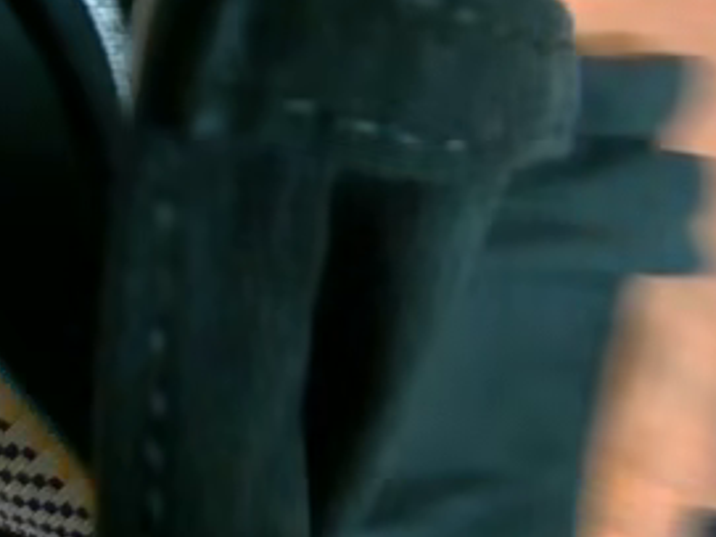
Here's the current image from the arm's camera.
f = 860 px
Prompt: If I'm looking through this camera, how far away is the surface at (685, 11) (inches)?
Response: 16.5 inches

Prompt: For the log: distance between the surface at (540, 488) and the surface at (630, 522) (inches)?
Response: 4.2 inches

Prompt: What distance is there between the surface at (535, 287) and the surface at (587, 308) (inches)?
Response: 1.8 inches

Prompt: the surface at (564, 443) or the surface at (630, 522) nearer to camera
Response: the surface at (564, 443)

Prompt: Estimate how far from the lens the surface at (587, 308) is. Use inches.
Response: 16.3 inches

Prompt: Estimate the distance from the camera to the surface at (640, 265). Use inches.
Response: 17.1 inches

Prompt: Depth estimate for the surface at (535, 287), please. Use inches.
Response: 15.0 inches

Prompt: Work out how far the surface at (540, 488) is from the camera's viewpoint. Use inches.
Response: 16.4 inches

